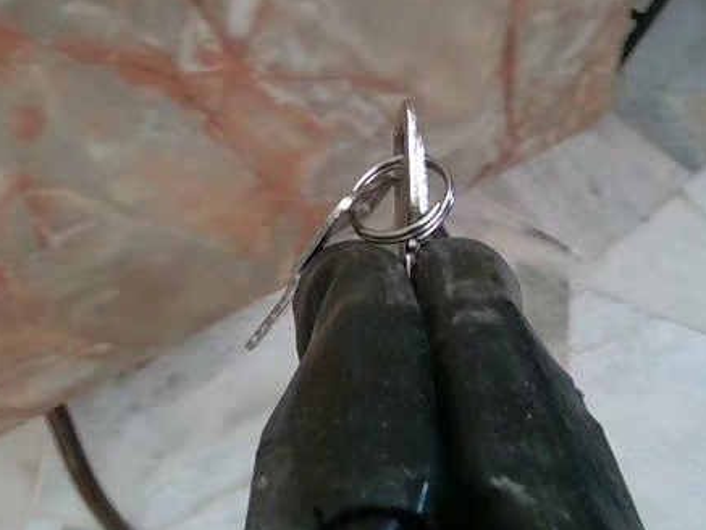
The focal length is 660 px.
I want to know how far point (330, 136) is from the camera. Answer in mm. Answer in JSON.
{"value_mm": 525}
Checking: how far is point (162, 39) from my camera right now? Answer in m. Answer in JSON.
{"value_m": 0.403}
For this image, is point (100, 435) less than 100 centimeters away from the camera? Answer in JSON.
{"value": true}
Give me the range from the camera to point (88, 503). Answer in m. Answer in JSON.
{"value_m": 0.681}
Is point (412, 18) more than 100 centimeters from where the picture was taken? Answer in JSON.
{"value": false}
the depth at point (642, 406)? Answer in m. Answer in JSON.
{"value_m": 0.785}
